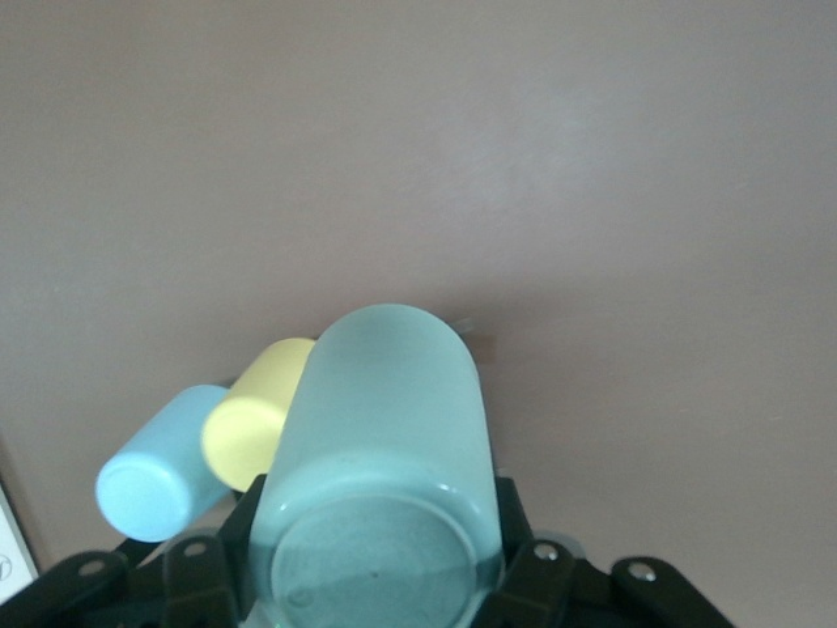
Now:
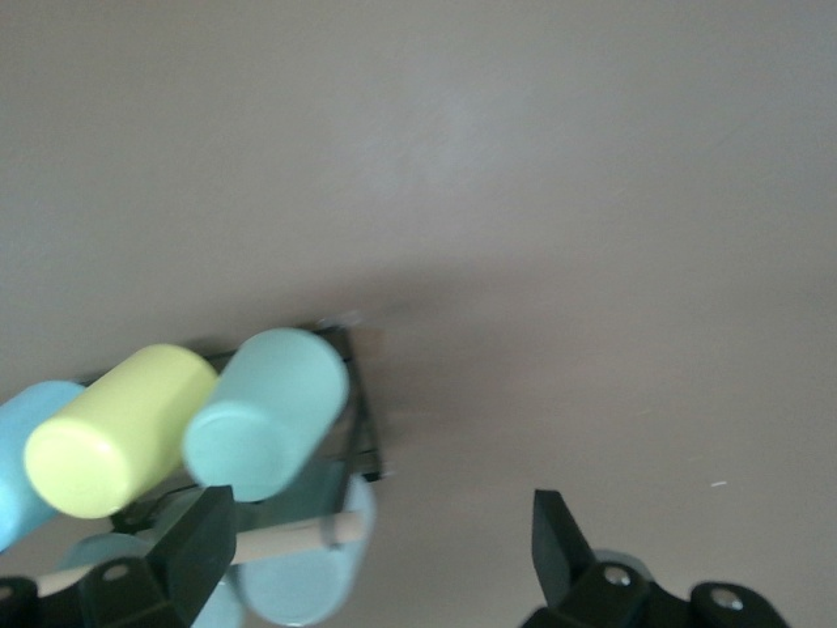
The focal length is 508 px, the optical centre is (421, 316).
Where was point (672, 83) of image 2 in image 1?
[800, 68]
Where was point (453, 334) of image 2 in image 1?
[566, 340]
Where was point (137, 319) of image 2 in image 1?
[265, 331]
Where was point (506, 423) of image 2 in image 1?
[623, 431]
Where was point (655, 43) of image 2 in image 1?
[780, 29]
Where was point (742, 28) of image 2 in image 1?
out of view
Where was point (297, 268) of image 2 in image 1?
[411, 279]
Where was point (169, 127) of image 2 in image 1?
[293, 152]
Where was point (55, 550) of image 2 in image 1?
hidden
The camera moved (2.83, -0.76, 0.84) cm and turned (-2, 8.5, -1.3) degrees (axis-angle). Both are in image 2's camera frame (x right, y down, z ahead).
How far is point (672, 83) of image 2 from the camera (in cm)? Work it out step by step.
In image 1: (800, 68)
Lens distortion: small
Corrected for the turn = (800, 68) rotated by (2, -8.5, 1.3) degrees = (704, 77)
Disparity in x = 704 - 672 = 32 px
Pixels from centre = 704 - 421 = 283 px
Depth = (focal length * move right - pixels from centre * move ahead) / disparity = (508 * 2.83 - 283 * 0.84) / 32 = (1437.64 - 237.72) / 32 = 1199.92 / 32 = 37.5 cm
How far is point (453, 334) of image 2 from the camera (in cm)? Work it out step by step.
In image 1: (566, 340)
Lens distortion: small
Corrected for the turn = (566, 340) rotated by (2, -8.5, 1.3) degrees = (487, 324)
Disparity in x = 487 - 453 = 34 px
Pixels from centre = 487 - 421 = 66 px
Depth = (focal length * move right - pixels from centre * move ahead) / disparity = (508 * 2.83 - 66 * 0.84) / 34 = (1437.64 - 55.44) / 34 = 1382.2 / 34 = 40.7 cm
